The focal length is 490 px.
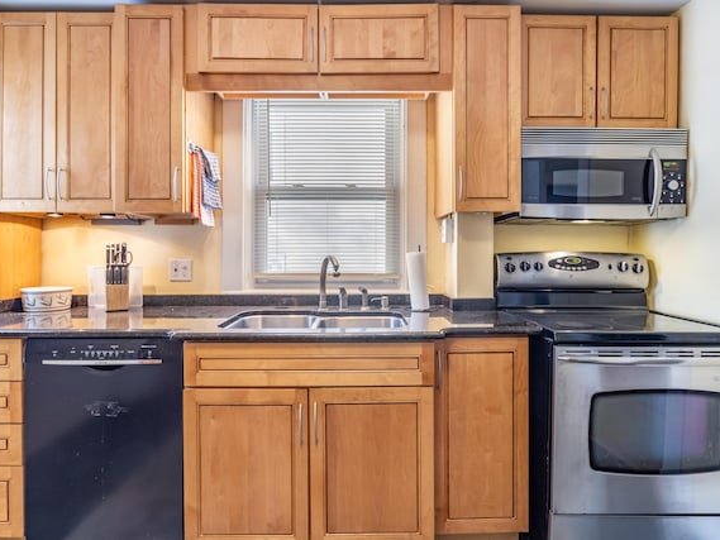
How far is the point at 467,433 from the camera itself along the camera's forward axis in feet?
6.10

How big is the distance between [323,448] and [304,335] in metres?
0.42

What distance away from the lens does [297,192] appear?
2.54m

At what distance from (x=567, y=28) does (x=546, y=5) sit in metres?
0.14

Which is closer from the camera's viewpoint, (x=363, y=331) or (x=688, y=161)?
(x=363, y=331)

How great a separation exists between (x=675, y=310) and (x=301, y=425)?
171cm

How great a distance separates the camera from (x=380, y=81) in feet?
6.87

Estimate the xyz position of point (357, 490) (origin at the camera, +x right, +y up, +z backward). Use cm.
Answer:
(-1, -80, -178)

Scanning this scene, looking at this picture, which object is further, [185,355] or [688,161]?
[688,161]

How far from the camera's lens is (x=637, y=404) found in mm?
1702

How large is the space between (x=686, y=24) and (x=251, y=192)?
6.92ft

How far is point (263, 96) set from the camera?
2212 millimetres

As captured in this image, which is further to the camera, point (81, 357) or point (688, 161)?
point (688, 161)

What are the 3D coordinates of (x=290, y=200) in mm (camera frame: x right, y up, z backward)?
(-366, 365, -2543)

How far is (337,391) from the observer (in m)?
1.76

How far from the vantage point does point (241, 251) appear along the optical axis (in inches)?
97.7

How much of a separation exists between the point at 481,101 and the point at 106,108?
160 cm

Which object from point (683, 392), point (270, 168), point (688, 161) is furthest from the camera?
point (270, 168)

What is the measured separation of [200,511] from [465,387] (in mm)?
1072

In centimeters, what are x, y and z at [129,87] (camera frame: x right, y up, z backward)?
(-98, 77, -204)

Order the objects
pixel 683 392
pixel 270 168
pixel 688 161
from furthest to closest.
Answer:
pixel 270 168 → pixel 688 161 → pixel 683 392

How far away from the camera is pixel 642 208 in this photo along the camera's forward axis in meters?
2.11

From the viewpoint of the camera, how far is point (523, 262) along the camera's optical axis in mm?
2312
